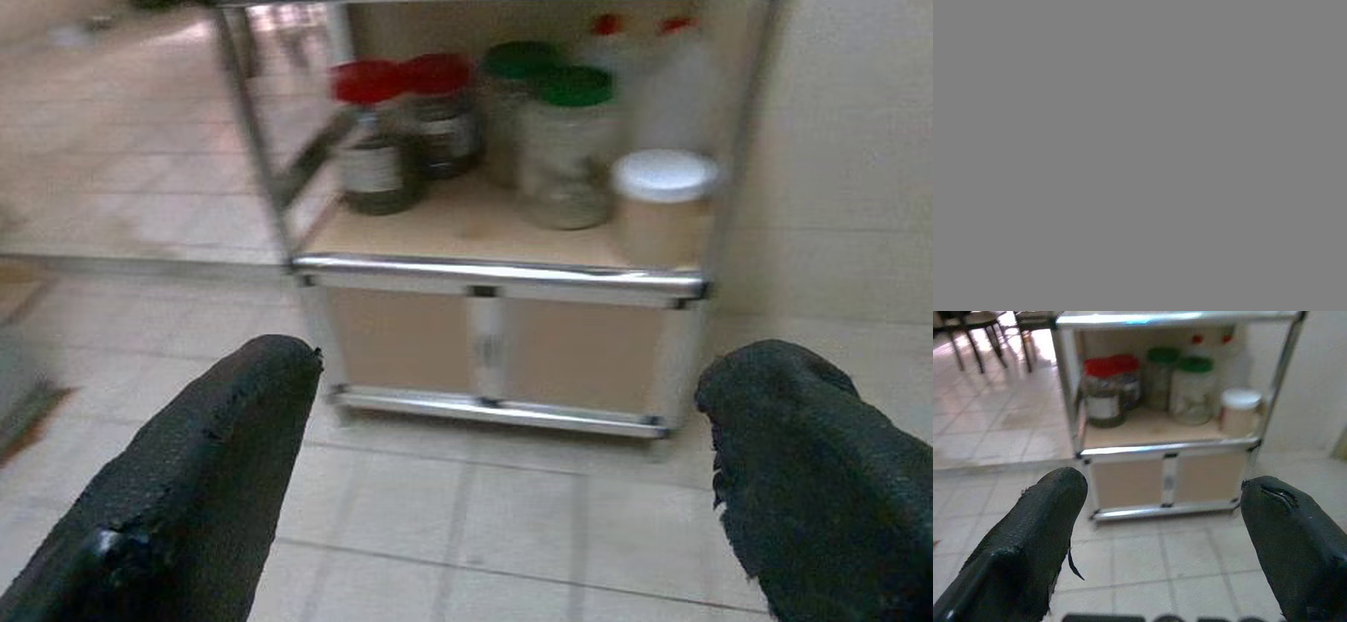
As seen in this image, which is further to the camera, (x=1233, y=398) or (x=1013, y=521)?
(x=1233, y=398)

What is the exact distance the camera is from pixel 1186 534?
3.227 feet

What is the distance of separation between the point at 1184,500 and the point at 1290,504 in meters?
0.913

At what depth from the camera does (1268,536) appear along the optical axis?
8.0cm

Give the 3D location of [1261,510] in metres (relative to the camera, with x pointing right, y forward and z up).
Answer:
(0.038, 0.084, -0.014)

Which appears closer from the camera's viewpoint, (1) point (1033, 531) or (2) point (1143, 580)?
(1) point (1033, 531)

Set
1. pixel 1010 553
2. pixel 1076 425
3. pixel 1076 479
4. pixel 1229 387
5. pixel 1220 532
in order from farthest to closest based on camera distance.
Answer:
pixel 1220 532 → pixel 1229 387 → pixel 1076 425 → pixel 1076 479 → pixel 1010 553

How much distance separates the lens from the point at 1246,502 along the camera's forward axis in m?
0.095

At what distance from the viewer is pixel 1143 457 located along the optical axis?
2.706ft

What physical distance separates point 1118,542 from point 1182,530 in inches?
9.43

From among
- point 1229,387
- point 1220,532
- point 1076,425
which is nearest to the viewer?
point 1076,425

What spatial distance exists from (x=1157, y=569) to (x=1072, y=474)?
0.871 m

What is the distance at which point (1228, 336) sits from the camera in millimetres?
904

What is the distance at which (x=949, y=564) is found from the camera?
89.7 cm

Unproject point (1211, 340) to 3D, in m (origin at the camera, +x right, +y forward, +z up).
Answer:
(0.241, 0.912, 0.435)

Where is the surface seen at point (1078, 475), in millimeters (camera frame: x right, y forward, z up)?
(-24, 99, -3)

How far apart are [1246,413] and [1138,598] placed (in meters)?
0.658

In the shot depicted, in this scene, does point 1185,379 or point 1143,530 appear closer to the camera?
point 1185,379

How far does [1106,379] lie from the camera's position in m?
0.818

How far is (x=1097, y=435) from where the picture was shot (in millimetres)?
859

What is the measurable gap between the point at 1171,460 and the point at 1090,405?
31.4 cm

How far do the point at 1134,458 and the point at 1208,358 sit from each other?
40.8 centimetres

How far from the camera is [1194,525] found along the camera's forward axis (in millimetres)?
1015
